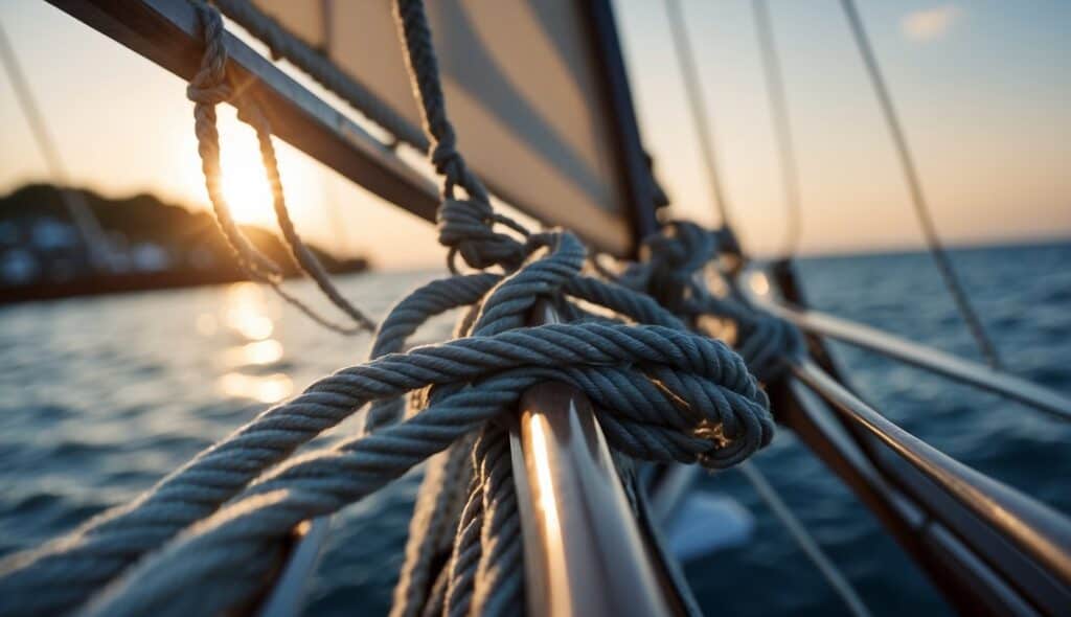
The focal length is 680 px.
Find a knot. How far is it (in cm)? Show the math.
Pixel: (479, 234)
Endpoints: (439, 212), (523, 261)
Apparent size = √((523 − 439)² + (261 − 212)²) = 97 px
True size ≈ 8.0 cm
Distance = focal length × true size ÷ apparent size = 680 × 8.0 ÷ 97 = 56.1 cm
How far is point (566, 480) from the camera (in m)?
0.329
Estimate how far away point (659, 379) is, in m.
0.417
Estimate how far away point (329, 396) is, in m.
0.394
